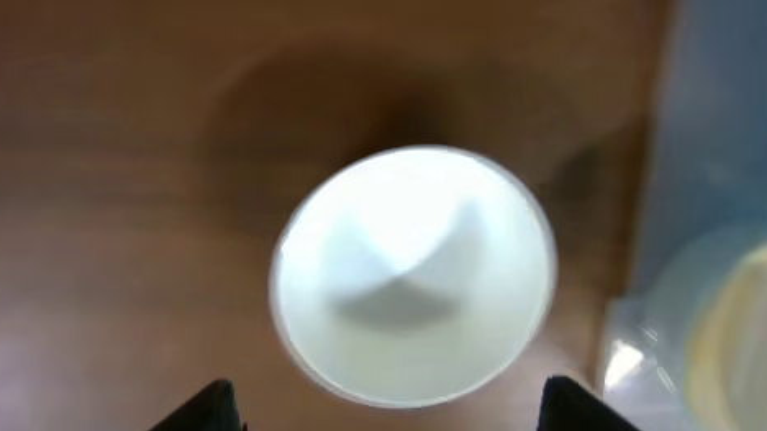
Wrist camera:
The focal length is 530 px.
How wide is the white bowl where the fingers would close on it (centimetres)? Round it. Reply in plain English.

The white bowl is approximately 12 cm in width.

